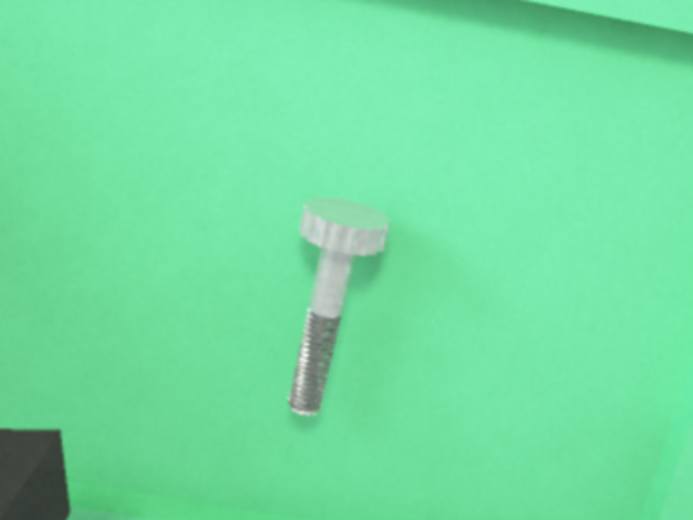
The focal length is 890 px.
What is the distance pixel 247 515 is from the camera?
0.172m

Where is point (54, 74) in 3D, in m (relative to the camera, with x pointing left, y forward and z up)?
(0.047, 0.145, 0.030)

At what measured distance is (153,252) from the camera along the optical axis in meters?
0.155

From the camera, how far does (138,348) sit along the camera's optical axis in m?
0.162

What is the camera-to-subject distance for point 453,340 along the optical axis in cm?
15.9

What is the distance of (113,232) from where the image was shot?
0.154 metres

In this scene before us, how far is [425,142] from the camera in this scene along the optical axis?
146 mm

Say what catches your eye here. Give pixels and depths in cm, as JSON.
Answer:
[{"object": "bolt", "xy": [339, 243], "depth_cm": 13.8}, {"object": "tray", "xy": [160, 171], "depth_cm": 15.0}]

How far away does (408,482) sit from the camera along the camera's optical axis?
0.170 m

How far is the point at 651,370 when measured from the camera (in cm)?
15.9
